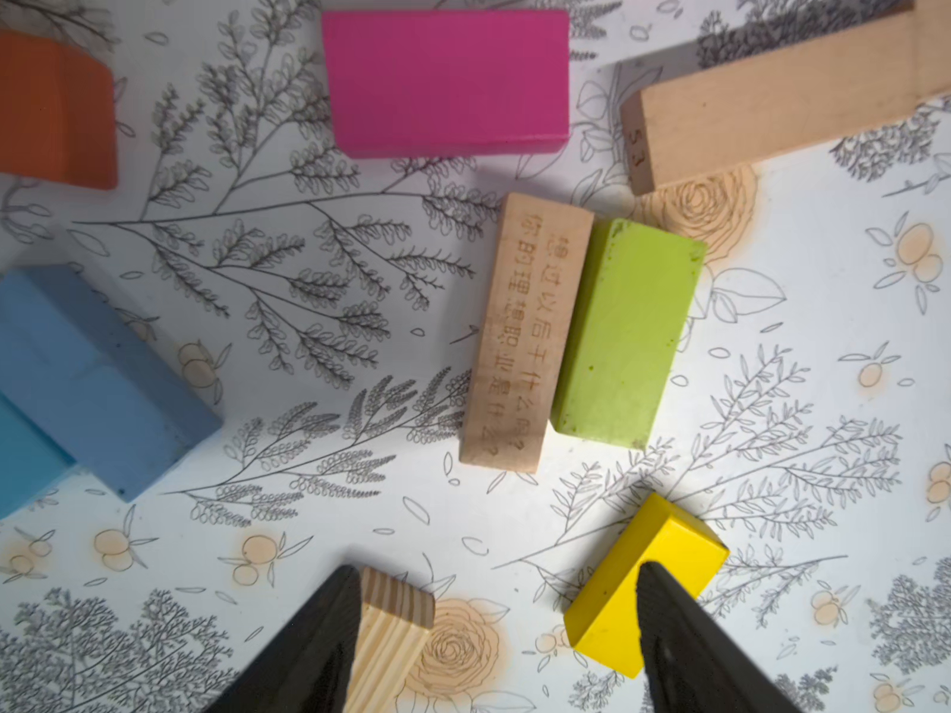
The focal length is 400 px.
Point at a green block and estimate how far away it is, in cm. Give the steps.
Location: (644, 265)
Endpoints: (571, 321), (676, 347)
Span in the image = √((676 − 571)² + (347 − 321)²) = 108 px
True span ≈ 3.2 cm
Depth = focal length × true span / span in the image = 400 × 3.2 / 108 = 11.9 cm
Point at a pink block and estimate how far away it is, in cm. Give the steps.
Location: (446, 82)
Endpoints: (329, 85), (568, 83)
Span in the image = √((568 − 329)² + (85 − 83)²) = 239 px
True span ≈ 5.9 cm
Depth = focal length × true span / span in the image = 400 × 5.9 / 239 = 9.9 cm
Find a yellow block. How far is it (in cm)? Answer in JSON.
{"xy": [667, 538], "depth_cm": 13.2}
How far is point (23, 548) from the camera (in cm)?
13.2
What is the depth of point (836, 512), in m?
0.151
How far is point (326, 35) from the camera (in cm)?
9.5
